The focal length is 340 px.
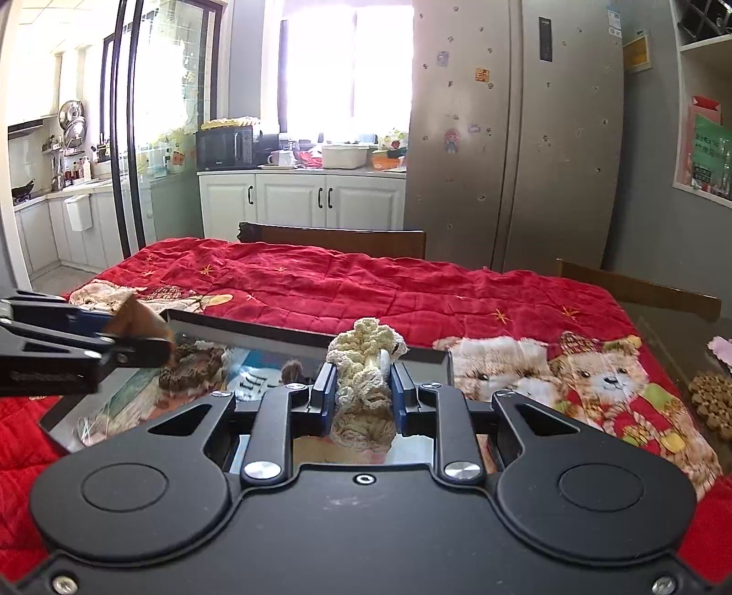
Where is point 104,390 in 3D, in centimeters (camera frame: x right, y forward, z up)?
(-25.9, 25.5, -10.2)

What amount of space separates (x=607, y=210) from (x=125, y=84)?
249.2 cm

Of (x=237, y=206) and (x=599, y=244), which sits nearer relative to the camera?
(x=599, y=244)

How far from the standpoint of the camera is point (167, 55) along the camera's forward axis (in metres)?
1.566

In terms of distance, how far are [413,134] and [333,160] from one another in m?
0.695

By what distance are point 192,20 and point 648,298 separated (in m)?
2.867

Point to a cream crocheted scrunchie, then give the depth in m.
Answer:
(363, 361), 0.148 m

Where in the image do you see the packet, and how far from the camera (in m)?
(137,320), 0.175 m

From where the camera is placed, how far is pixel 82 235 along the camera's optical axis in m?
2.267

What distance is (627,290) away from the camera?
1.935 ft

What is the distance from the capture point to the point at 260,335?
34.1 cm

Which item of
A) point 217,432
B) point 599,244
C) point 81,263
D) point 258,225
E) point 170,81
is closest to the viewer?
point 217,432

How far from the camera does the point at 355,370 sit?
0.138 metres

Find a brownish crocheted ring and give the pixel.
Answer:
[192, 366]

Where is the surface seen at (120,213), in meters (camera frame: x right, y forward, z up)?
(-1.377, 1.535, 0.420)

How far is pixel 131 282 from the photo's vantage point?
0.507 metres

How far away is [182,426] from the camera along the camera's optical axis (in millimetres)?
71

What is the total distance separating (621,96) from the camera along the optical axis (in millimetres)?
940

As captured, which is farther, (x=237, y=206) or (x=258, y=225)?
(x=237, y=206)

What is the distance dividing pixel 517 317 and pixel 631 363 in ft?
0.580
